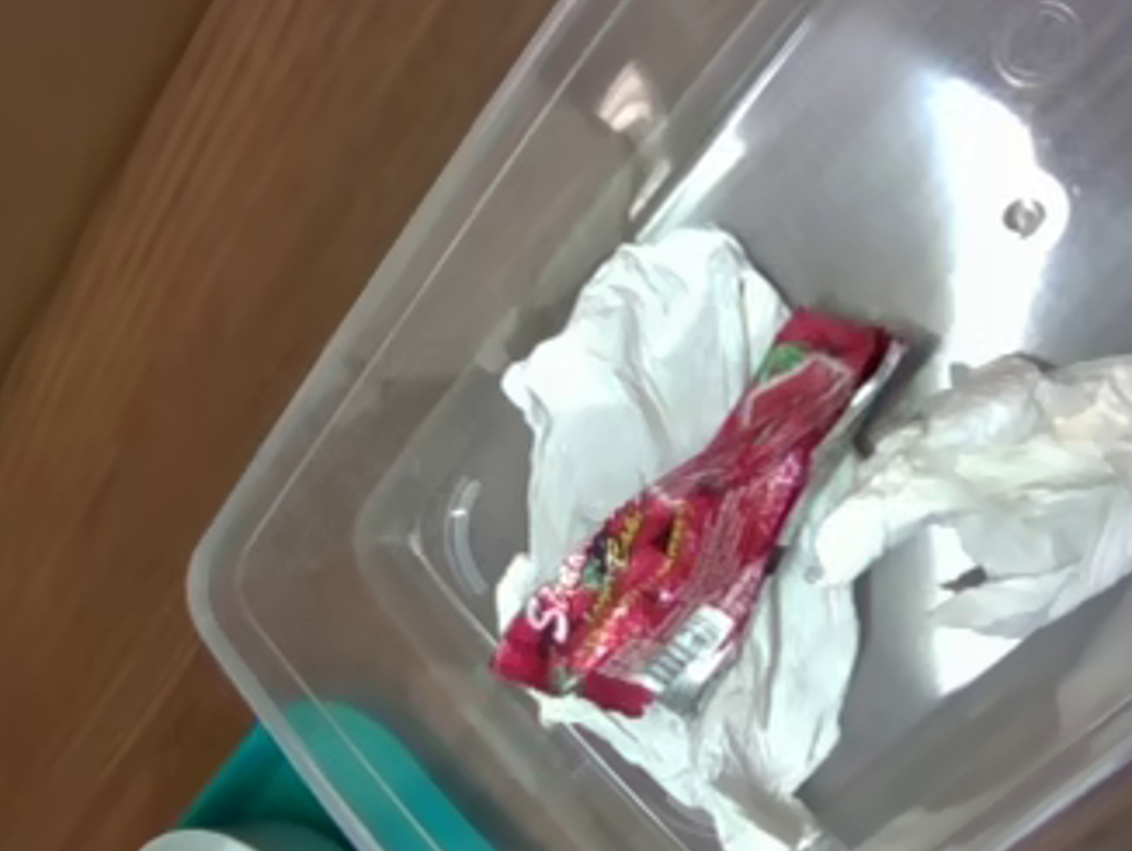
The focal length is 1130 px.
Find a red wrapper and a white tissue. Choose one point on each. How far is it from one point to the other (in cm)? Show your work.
Red wrapper: pixel (626, 633), depth: about 30.9 cm
White tissue: pixel (1067, 460), depth: about 27.1 cm
Gap across the image: about 11.1 cm
Depth gap = 30.9 - 27.1 = 3.8 cm
Total distance = sqrt(gap across the image^2 + depth gap^2) = sqrt(11.1^2 + 3.8^2) = 11.7 cm
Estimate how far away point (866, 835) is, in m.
0.335
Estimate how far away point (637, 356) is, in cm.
34.1
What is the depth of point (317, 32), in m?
0.402
